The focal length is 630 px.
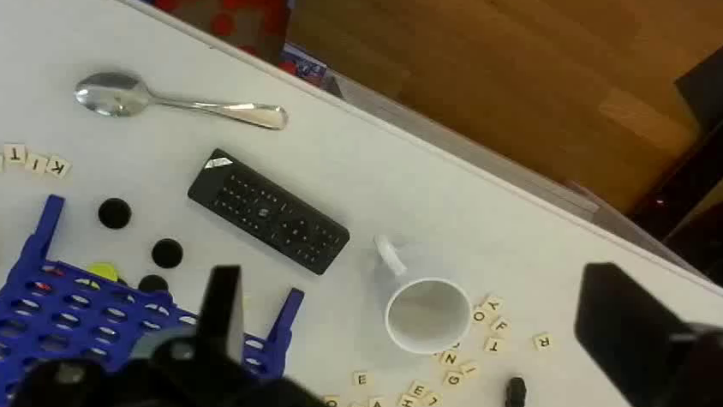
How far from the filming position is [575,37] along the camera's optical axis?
1472 millimetres

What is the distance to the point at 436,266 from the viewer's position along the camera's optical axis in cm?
61.1

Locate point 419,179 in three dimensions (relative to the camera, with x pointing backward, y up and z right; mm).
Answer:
(-638, 24, 56)

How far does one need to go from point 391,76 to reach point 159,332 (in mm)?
1033

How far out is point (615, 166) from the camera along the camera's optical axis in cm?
160.9

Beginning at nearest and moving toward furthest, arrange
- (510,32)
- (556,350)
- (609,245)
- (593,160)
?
(609,245) < (556,350) < (510,32) < (593,160)

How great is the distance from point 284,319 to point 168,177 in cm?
19.2

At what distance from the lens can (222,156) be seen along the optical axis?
594 millimetres

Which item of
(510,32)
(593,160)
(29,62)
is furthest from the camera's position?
(593,160)

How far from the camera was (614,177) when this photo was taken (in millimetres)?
1621

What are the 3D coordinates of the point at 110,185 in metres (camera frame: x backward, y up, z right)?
(-0.605, 0.018, -0.250)

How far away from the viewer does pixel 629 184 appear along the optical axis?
1.631 metres

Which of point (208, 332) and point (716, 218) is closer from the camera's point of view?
point (208, 332)

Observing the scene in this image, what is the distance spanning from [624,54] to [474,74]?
34.1 centimetres

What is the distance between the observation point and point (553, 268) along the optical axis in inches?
27.34

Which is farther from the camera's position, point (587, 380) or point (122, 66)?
point (587, 380)

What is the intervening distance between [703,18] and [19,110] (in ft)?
4.788

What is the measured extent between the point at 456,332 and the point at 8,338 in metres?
0.387

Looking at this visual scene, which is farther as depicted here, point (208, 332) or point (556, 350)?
point (556, 350)

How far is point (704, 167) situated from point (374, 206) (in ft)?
4.046

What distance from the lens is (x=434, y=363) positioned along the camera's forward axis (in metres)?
0.726

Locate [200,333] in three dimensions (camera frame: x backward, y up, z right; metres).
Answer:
(-0.122, -0.026, -0.032)

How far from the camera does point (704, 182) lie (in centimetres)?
159.1
